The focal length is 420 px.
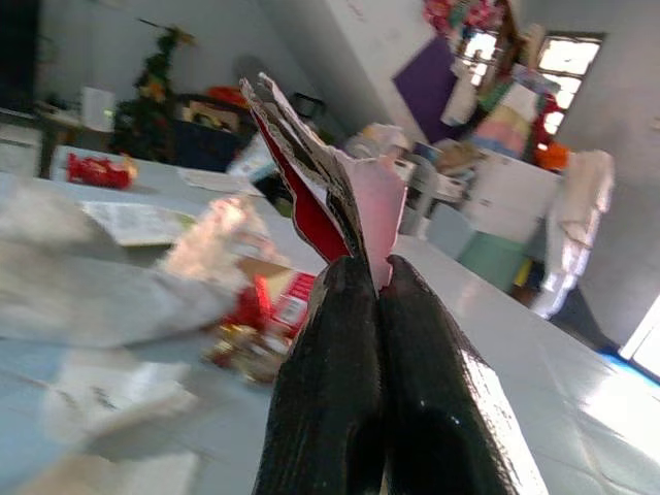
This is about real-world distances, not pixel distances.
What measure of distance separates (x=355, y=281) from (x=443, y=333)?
18 millimetres

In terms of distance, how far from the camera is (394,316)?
70 mm

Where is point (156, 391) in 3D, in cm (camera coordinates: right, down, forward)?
(-9.8, 8.6, 23.6)

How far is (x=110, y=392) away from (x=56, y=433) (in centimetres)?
3.4

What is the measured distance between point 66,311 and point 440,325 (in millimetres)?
260

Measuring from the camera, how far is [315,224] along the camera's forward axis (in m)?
0.105

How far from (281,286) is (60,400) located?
17.6cm

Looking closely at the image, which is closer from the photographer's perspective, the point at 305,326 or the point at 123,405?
the point at 305,326

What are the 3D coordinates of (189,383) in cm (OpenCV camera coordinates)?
(-8.5, 8.6, 25.2)

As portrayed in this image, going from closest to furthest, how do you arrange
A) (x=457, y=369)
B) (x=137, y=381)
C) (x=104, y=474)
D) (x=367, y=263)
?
(x=457, y=369)
(x=367, y=263)
(x=104, y=474)
(x=137, y=381)

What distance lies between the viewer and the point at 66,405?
0.209m

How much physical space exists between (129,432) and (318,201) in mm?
174

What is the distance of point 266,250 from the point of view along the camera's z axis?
401mm

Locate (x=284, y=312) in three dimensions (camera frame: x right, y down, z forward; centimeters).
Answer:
(-3.2, 5.2, 30.1)

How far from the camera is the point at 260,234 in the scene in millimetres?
404

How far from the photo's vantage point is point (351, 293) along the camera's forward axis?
0.071m

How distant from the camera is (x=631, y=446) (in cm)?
41.1

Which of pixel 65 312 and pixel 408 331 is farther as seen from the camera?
pixel 65 312

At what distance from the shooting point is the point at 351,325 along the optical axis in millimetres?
65

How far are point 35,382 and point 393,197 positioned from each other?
22.2cm

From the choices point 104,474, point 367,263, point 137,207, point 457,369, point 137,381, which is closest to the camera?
point 457,369

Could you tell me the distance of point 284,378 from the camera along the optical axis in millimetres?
64

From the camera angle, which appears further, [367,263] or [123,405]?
[123,405]
